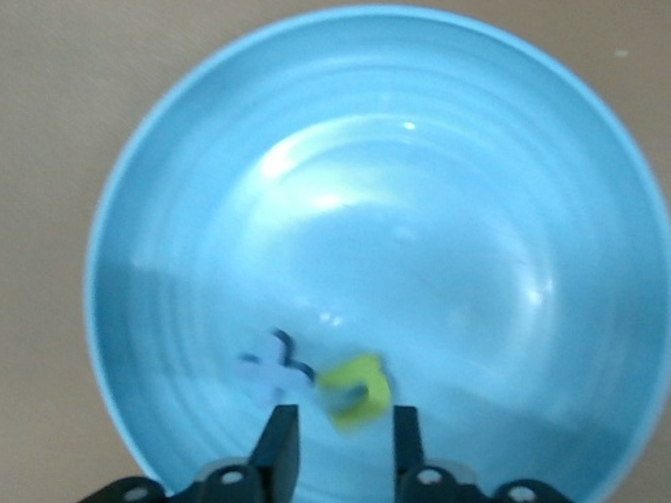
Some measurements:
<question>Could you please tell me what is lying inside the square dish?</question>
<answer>The dish is actually round, and two small coloured pieces are lying in it.</answer>
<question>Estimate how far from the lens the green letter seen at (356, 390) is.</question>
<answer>I'd estimate 20.2 centimeters.</answer>
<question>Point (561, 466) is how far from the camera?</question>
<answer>About 18.5 centimeters from the camera.</answer>
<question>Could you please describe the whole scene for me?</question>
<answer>A round, glossy blue dish rests on a plain brownish surface, with light reflecting off its inside. Two small pieces lie in it, one yellow-green and curved, the other pale lavender or blue with dark edges. The black jaws of a gripper reach in from the bottom of the view, near the pieces.</answer>
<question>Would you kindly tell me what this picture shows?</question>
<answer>It shows a gripper's black jaws over a round blue dish holding two small coloured pieces, seen from above.</answer>
